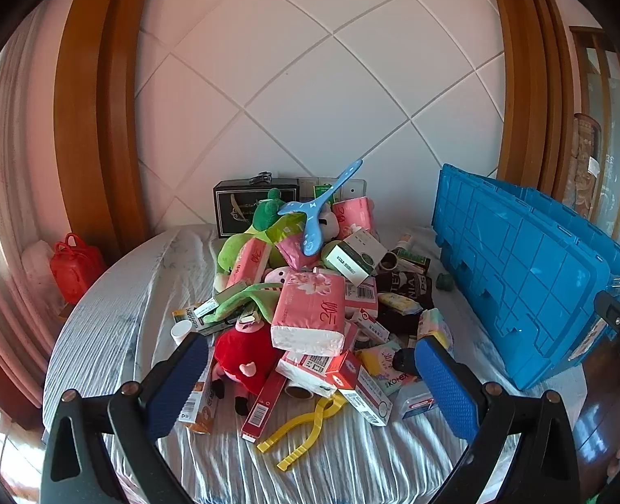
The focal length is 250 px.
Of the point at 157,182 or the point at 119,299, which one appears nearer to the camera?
the point at 119,299

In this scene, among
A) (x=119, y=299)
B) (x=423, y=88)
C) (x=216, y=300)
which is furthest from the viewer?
(x=423, y=88)

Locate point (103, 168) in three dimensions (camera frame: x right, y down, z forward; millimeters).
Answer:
(-816, -345, 704)

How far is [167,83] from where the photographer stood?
67.3cm

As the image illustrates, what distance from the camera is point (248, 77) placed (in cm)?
70.0

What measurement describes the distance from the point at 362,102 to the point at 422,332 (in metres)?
0.750

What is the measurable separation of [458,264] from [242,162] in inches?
30.56

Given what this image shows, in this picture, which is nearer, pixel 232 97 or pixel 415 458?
pixel 415 458

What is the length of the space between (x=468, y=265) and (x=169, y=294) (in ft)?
2.410

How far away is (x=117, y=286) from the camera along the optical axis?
1.894 ft

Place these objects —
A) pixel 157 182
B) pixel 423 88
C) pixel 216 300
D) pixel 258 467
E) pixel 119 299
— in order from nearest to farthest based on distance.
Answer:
1. pixel 258 467
2. pixel 216 300
3. pixel 119 299
4. pixel 423 88
5. pixel 157 182

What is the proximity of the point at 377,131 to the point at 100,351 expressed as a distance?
3.426ft

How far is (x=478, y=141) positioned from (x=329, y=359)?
100.8cm

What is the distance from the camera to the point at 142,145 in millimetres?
784

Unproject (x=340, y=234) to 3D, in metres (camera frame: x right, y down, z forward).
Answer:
(0.072, -0.041, 0.585)

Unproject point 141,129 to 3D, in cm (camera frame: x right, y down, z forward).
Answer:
(-66.5, -49.8, 75.0)

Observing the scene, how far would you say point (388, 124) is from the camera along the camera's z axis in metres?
0.788

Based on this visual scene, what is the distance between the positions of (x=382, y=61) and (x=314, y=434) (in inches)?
40.62

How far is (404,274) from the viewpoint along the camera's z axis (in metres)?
0.540

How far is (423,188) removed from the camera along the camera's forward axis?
905 millimetres

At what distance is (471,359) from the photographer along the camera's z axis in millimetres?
404

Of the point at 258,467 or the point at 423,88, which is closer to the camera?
the point at 258,467

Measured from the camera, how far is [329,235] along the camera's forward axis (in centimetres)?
55.2
